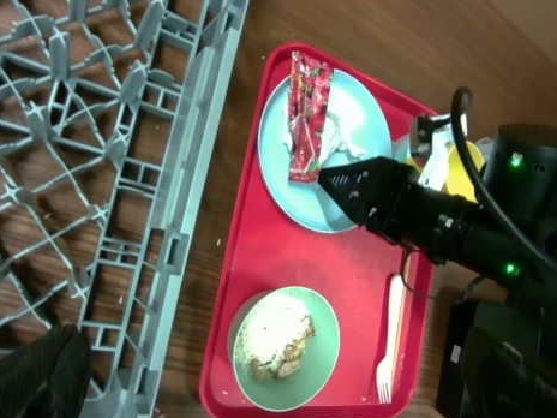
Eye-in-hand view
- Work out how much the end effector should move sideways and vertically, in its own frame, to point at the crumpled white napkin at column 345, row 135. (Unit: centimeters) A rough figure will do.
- Shift 8 cm right and 6 cm down.
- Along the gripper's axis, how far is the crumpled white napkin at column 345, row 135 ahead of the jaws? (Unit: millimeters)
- 390 mm or so.
